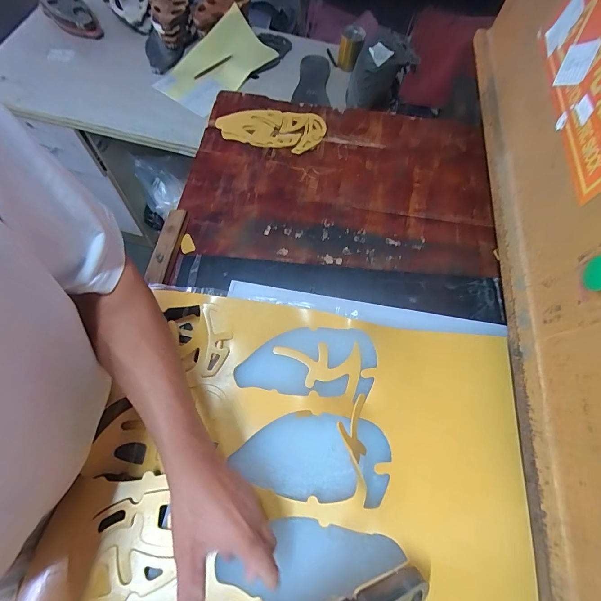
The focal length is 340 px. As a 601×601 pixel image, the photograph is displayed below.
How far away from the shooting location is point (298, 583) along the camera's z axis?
0.409m

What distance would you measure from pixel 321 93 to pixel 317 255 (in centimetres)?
60.2

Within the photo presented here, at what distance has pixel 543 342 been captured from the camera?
18.63 inches

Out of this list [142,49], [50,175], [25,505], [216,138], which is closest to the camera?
[50,175]

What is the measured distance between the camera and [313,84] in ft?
3.346

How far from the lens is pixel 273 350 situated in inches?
20.71

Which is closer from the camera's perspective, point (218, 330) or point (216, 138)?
point (218, 330)

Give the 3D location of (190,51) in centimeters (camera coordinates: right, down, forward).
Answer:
(-33.9, -77.3, 106.2)

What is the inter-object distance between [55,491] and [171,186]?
111.1cm

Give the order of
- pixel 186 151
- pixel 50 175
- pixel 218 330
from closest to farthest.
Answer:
pixel 50 175 < pixel 218 330 < pixel 186 151

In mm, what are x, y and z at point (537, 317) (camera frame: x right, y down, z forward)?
(339, 25, 490)

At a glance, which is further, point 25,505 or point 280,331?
point 280,331

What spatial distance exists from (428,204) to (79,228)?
0.613 metres

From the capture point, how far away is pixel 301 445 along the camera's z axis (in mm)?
474

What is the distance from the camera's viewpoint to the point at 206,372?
19.73 inches

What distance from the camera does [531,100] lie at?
62.0cm

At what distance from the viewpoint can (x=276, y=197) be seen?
2.279 ft

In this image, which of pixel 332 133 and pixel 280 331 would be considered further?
pixel 332 133

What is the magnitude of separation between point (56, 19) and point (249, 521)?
1511mm

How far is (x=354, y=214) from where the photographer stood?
685mm

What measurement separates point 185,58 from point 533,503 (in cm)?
134.9

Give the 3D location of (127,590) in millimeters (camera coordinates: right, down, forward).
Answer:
(-202, 339, 400)

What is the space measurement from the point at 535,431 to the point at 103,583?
0.554 m
